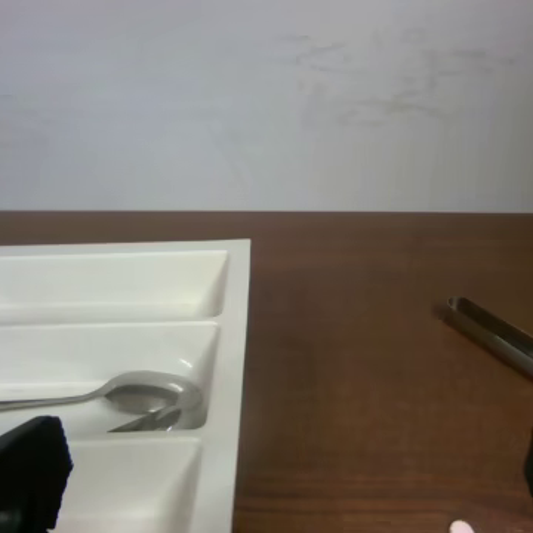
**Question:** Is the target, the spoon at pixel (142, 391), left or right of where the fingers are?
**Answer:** Left, judging by the image.

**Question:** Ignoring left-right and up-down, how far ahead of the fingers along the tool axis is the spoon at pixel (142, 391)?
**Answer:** Around 19.1 centimetres to go.

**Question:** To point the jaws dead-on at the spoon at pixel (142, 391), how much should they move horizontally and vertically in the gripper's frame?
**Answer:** Move the gripper 10.4 centimetres left and 14.5 centimetres down.

